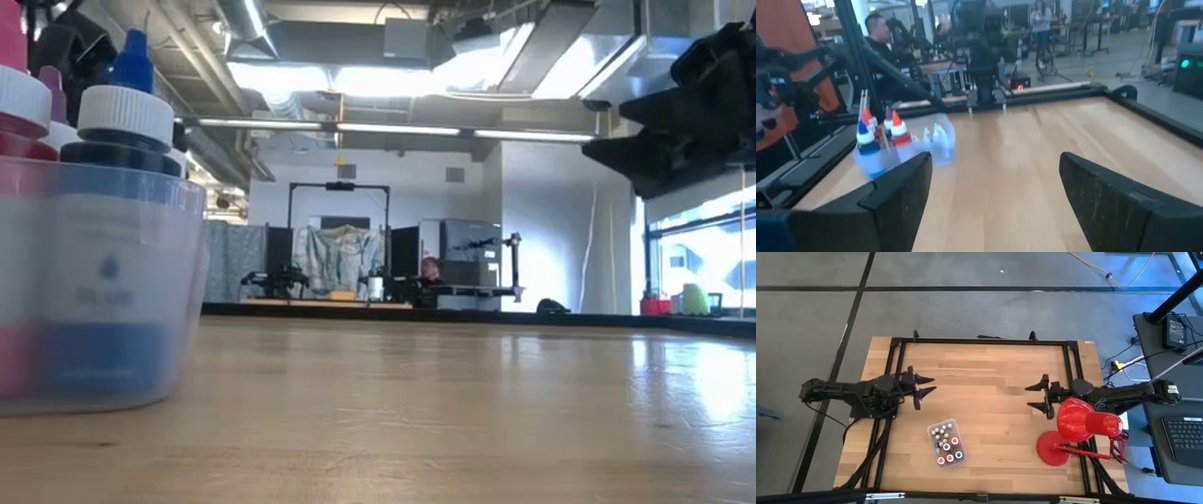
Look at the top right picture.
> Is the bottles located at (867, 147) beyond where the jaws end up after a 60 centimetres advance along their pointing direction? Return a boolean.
false
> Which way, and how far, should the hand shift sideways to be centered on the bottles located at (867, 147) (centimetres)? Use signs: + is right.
-20.4
